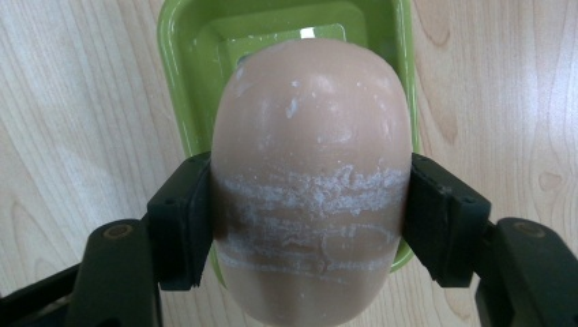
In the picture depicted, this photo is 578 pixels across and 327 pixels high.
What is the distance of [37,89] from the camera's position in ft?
0.436

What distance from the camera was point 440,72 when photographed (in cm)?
15.4

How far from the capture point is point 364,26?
0.405ft

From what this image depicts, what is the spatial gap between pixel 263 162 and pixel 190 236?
0.074ft

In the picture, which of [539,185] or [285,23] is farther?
[539,185]

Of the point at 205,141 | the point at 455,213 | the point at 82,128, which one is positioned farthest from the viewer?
the point at 82,128

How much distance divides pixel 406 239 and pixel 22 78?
171mm

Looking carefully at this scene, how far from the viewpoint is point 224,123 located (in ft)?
0.237

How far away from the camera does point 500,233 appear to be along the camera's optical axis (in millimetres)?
63

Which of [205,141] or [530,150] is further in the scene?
[530,150]

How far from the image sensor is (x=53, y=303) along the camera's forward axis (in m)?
0.056

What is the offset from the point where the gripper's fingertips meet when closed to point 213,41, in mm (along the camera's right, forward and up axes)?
(-40, 9, 57)

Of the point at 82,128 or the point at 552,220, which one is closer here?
the point at 82,128

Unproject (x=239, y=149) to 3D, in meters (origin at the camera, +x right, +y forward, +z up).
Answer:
(-0.011, 0.069, 0.003)

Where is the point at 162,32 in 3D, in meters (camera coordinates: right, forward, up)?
(-0.043, 0.102, 0.045)

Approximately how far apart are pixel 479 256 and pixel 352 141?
40 millimetres

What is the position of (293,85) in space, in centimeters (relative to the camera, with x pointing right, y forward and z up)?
(0.1, 6.5, 1.7)

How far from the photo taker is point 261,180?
0.222 ft

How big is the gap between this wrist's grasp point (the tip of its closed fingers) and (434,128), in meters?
0.087

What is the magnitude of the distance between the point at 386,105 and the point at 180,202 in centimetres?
5.0

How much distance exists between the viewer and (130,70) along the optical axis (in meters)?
0.136

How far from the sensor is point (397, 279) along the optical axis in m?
0.173

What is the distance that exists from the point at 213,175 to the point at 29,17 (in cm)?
12.5

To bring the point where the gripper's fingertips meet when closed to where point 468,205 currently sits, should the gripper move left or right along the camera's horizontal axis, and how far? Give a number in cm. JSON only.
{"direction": "right", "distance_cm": 3.0}

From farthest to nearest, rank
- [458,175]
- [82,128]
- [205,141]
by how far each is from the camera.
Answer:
[458,175], [82,128], [205,141]

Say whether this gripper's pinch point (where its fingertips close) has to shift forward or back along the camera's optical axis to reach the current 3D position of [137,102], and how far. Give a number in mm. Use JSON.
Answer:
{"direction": "forward", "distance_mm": 26}

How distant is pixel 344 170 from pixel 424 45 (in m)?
0.119
